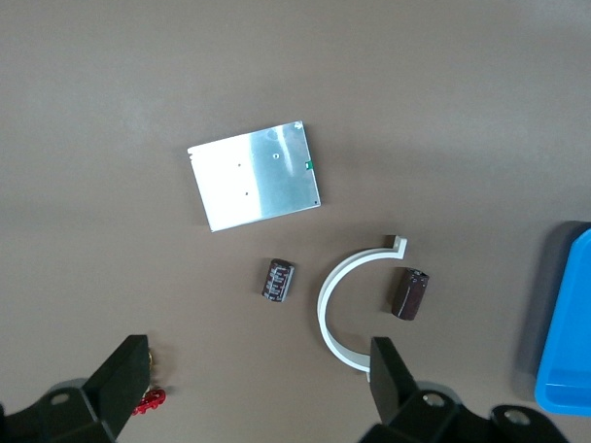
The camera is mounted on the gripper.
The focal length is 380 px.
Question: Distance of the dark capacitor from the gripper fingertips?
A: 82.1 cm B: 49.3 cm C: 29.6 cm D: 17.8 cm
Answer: C

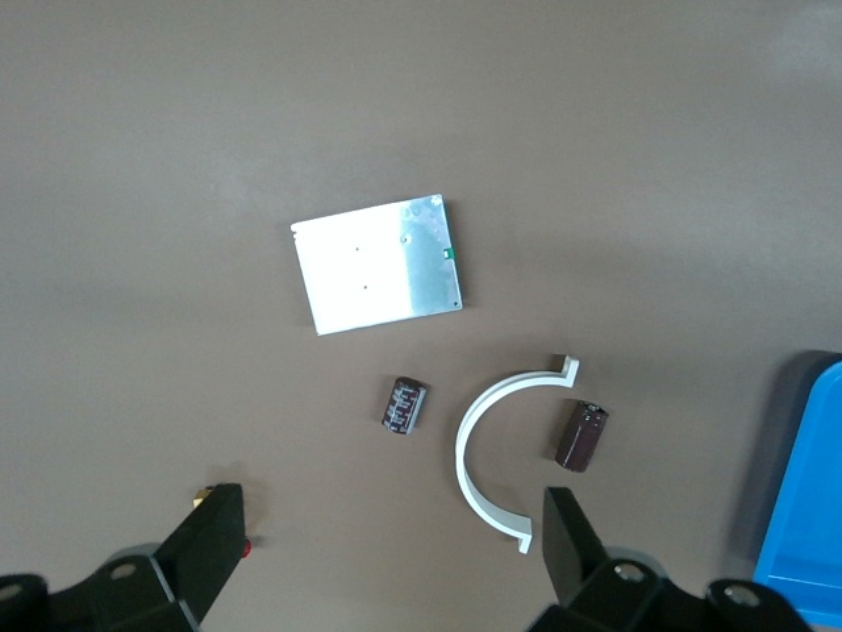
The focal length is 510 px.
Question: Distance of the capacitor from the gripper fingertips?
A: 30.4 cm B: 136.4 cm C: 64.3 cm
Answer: A

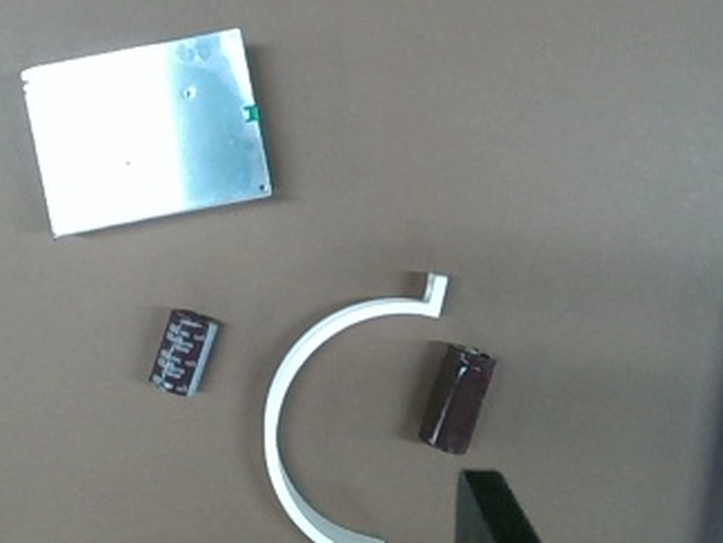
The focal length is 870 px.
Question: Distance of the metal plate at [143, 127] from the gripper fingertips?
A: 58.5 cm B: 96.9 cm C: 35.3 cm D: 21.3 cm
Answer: C

